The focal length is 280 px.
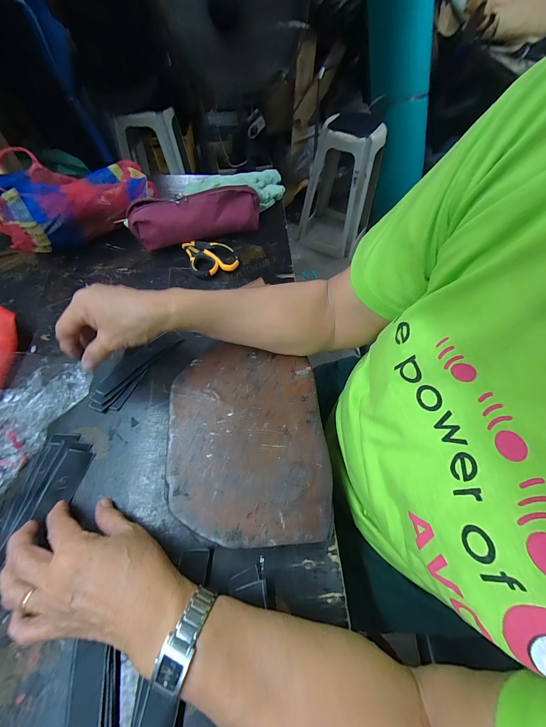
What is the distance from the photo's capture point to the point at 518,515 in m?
0.154

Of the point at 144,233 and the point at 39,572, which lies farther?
the point at 144,233

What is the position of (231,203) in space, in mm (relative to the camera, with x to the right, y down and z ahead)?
(-73, -277, 479)

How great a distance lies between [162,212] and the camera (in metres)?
0.446

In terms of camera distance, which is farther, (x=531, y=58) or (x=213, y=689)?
(x=531, y=58)

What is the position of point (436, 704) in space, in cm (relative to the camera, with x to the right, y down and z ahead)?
(10.9, 22.8, 18.4)

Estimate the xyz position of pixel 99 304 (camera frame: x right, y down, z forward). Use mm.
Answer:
(-169, -57, 269)

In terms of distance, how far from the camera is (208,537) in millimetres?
261

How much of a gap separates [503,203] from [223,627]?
0.333 meters

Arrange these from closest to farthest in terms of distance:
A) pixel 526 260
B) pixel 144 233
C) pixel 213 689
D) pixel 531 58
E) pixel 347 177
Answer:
pixel 526 260 < pixel 213 689 < pixel 144 233 < pixel 531 58 < pixel 347 177

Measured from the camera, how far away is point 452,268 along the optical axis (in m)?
0.192

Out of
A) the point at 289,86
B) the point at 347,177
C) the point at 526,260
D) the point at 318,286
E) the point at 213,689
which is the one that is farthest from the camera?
the point at 347,177

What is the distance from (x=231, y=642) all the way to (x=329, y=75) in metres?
1.857

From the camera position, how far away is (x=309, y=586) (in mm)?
257

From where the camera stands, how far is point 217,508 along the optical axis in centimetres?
27.1

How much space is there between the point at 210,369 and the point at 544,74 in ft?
1.138

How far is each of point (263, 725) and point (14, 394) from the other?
370 millimetres

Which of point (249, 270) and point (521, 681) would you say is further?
point (249, 270)

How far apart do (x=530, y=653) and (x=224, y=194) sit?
0.592 m

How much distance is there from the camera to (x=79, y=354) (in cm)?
30.7

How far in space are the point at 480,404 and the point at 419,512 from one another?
0.302 ft

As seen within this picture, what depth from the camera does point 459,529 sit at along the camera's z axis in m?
0.178

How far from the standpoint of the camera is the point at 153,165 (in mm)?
1868
